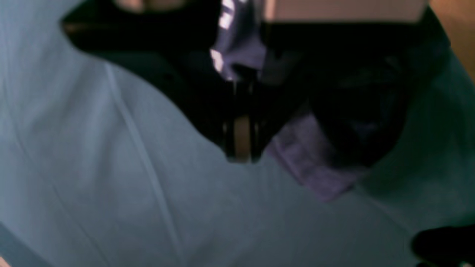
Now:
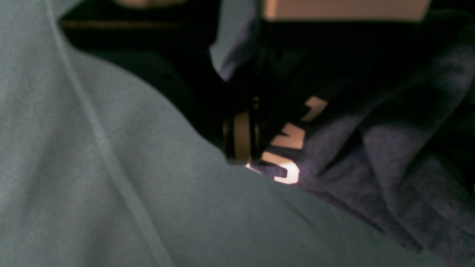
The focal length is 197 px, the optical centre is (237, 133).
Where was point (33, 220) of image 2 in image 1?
[64, 124]
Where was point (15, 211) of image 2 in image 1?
[51, 117]
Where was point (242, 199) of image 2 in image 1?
[194, 135]
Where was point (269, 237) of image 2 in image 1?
[209, 161]
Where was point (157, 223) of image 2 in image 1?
[139, 139]
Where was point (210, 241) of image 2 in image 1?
[172, 157]
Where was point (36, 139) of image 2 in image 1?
[67, 74]
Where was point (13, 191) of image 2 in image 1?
[51, 105]
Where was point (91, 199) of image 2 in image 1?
[100, 117]
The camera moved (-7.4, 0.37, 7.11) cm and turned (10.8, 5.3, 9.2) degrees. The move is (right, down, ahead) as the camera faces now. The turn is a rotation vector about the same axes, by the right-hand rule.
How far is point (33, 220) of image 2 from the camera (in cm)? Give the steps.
Match in image 1: (64, 124)
Lens distortion: small
Without the rotation = (64, 124) rotated by (-10.8, -5.3, -9.2) degrees = (28, 195)
Shift in y = 195 − 220 = -25 px
Pixels from centre = 195 − 133 = 62 px
Depth = (focal length × move down − pixels from centre × move ahead) ÷ shift = (197 × 0.37 − 62 × 7.11) ÷ (-25) = (72.89 − 440.82) ÷ (-25) = -367.93 ÷ (-25) = 14.7 cm
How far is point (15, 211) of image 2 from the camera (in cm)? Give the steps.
Match in image 1: (51, 117)
Lens distortion: too large to triangulate
Depth by eye ≈ 14.1 cm
